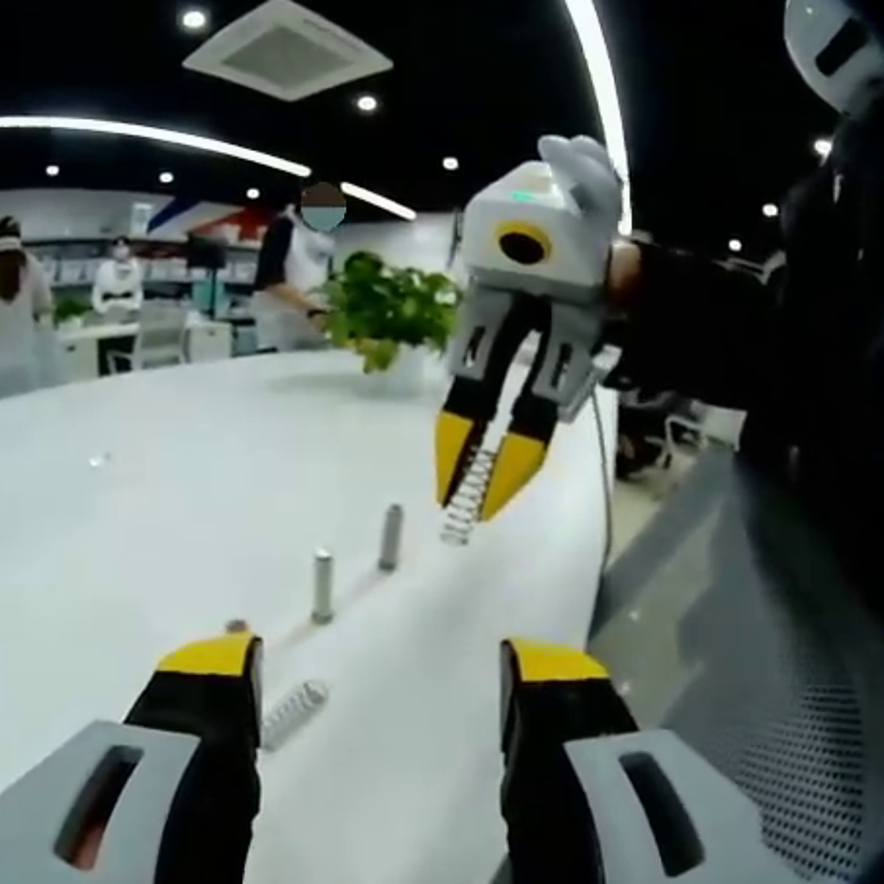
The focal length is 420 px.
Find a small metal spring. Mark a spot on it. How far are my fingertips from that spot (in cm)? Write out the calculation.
Where the fingertips would meet: at (404, 640), depth ≈ 11.6 cm
Small metal spring: at (462, 511), depth ≈ 20.9 cm
Forward = object depth − fingertip depth = 20.9 − 11.6 = 9.3 cm
Right of the fingertips ≈ 3.2 cm
Down from the fingertips ≈ -2.5 cm
Distance = √(forward² + right² + down²) = √(9.3² + 3.2² + (-2.5)²) = 10.1 cm
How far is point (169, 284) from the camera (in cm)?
400.3
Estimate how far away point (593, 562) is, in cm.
37.9
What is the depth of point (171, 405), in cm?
74.4
